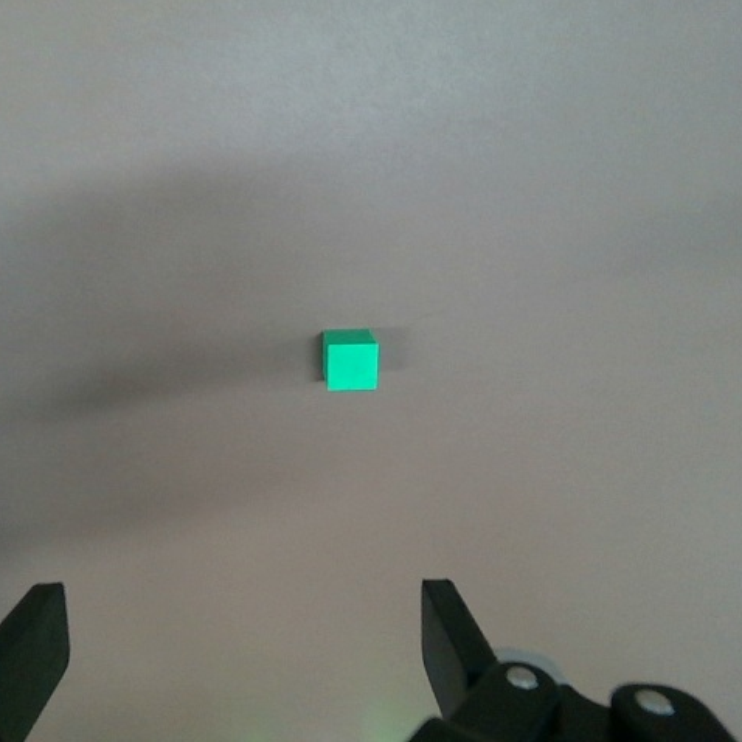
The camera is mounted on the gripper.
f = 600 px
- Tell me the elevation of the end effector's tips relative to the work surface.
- 0.296 m.
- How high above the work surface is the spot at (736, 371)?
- 0.000 m.
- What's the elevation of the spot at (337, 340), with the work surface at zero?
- 0.021 m.
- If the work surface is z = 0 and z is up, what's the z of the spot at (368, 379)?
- 0.036 m.
